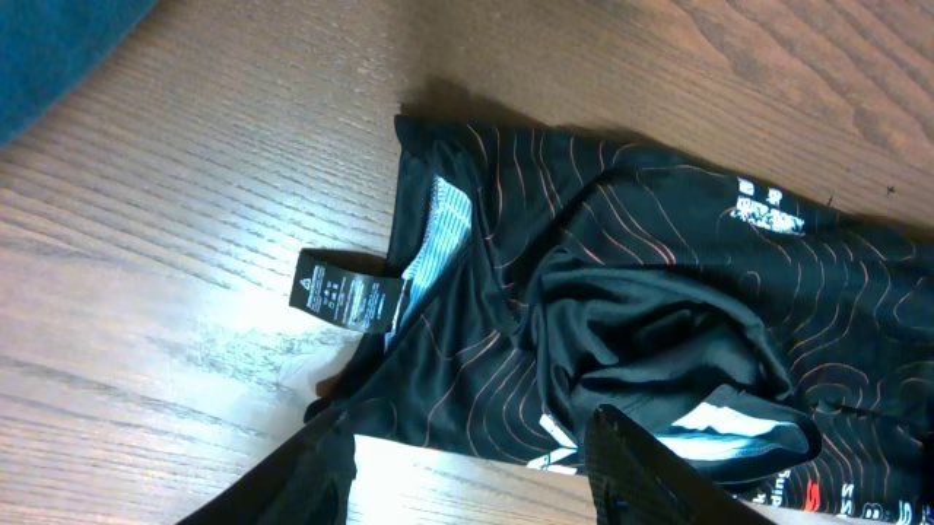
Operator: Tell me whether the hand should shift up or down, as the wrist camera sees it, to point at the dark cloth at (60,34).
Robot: Should be up.
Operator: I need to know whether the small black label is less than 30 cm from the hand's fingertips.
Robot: Yes
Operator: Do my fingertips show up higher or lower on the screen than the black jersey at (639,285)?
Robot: In the image, the fingertips appear lower than the black jersey at (639,285).
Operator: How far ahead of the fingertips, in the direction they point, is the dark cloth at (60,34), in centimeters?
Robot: 8.5 cm more.
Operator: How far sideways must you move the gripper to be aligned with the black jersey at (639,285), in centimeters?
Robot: 8.5 cm to the right.
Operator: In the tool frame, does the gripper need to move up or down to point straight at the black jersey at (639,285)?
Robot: Move the gripper down.
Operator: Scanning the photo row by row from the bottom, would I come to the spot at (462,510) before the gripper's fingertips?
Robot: Yes.
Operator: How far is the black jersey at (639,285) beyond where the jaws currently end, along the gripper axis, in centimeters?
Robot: Approximately 13.9 cm.
